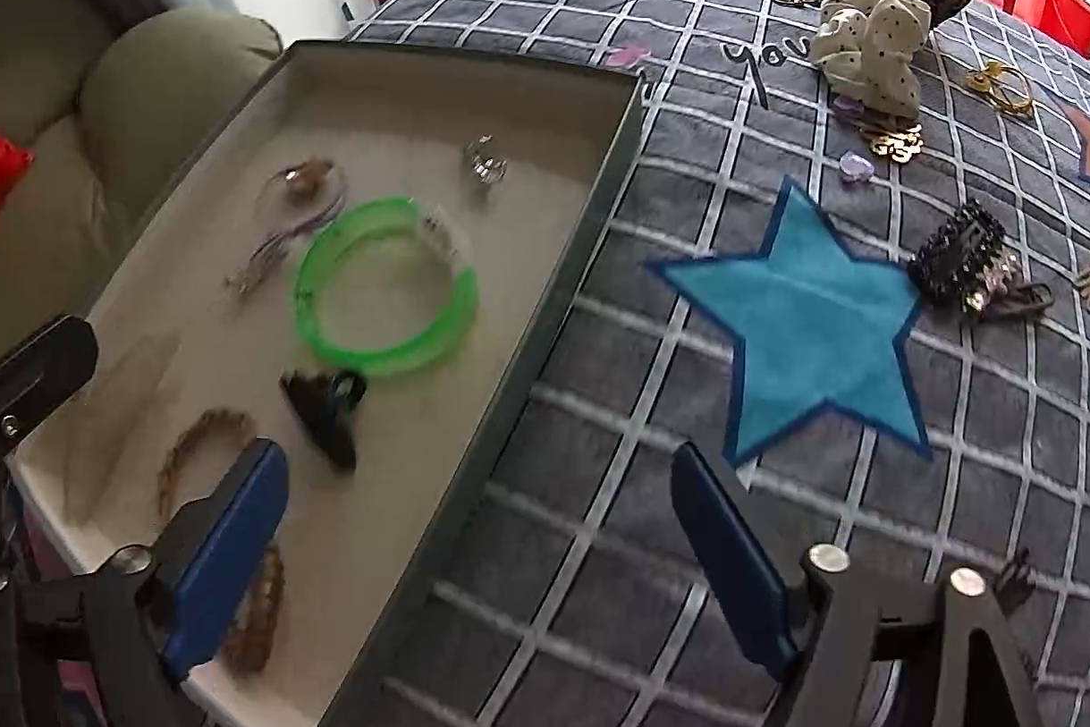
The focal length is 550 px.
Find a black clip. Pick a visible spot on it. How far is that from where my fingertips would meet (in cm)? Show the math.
Where the fingertips would meet: pixel (482, 452), depth ~ 12.9 cm
Black clip: pixel (324, 406), depth ~ 18.3 cm
Forward = object depth - fingertip depth = 18.3 - 12.9 = 5.4 cm
Right of the fingertips ~ -5.4 cm
Down from the fingertips ~ 0.0 cm
Total distance = sqrt(forward**2 + right**2 + down**2) = sqrt(5.4**2 + (-5.4)**2 + 0.0**2) = 7.6 cm
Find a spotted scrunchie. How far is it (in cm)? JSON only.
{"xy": [874, 44], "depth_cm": 20.5}
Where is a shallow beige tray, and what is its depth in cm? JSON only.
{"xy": [603, 188], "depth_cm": 20.5}
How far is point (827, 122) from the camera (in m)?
0.231
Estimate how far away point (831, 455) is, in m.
0.160
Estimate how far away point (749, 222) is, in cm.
21.3
